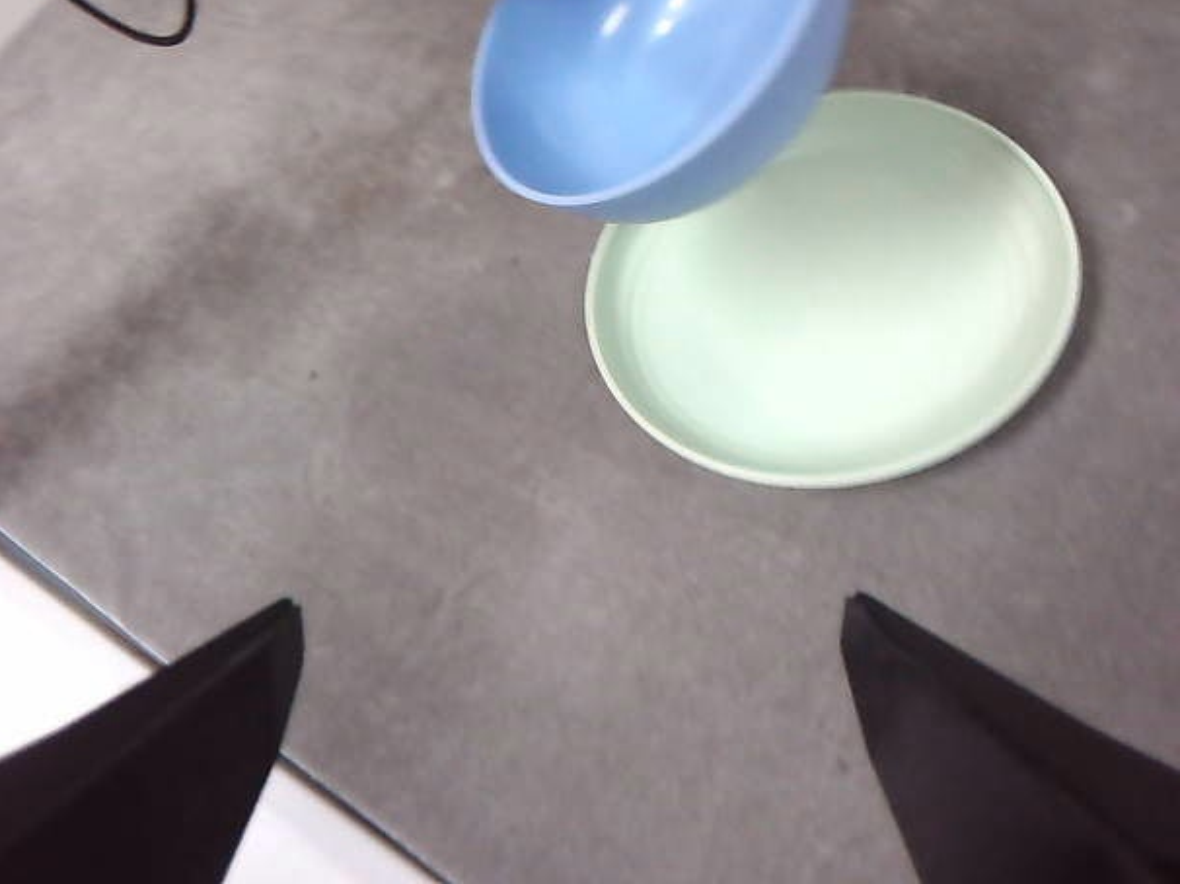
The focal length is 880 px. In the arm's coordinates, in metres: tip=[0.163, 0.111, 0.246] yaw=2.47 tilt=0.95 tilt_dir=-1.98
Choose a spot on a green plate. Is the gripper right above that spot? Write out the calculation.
Green plate: pixel (832, 328)
Going straight down, the gripper lands at: (788, 815)
Gap right in the image ≈ 0.043 m
Gap up in the image ≈ 0.191 m
Image right, in the arm's axes = (cos(yaw), sin(yaw)) = (cos(2.47), sin(2.47)) = (-0.783, 0.622)
Image up, in the arm's axes = (-sin(yaw), cos(yaw)) = (-0.622, -0.783)
Move = gap right · image right + gap up · image up = 0.043 · (-0.783, 0.622) + 0.191 · (-0.622, -0.783) = (-0.152, -0.123) m
Target = tip + move = (0.163, 0.111) + (-0.152, -0.123) = (0.011, -0.012) m
Length of the move = √((-0.152)² + (-0.123)²) = 0.196 m
Lined up (within 0.02 m)? 0.196 ≥ 0.02, so no
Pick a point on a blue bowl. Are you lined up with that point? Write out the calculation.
Blue bowl: pixel (637, 94)
Going straight down, the gripper lands at: (788, 815)
Gap right in the image ≈ -0.015 m
Gap up in the image ≈ 0.249 m
Image right, in the arm's axes = (cos(yaw), sin(yaw)) = (cos(2.47), sin(2.47)) = (-0.783, 0.622)
Image up, in the arm's axes = (-sin(yaw), cos(yaw)) = (-0.622, -0.783)
Move = gap right · image right + gap up · image up = -0.015 · (-0.783, 0.622) + 0.249 · (-0.622, -0.783) = (-0.143, -0.204) m
Target = tip + move = (0.163, 0.111) + (-0.143, -0.204) = (0.020, -0.093) m
Length of the move = √((-0.143)² + (-0.204)²) = 0.249 m
Lined up (within 0.02 m)? 0.249 ≥ 0.02, so no
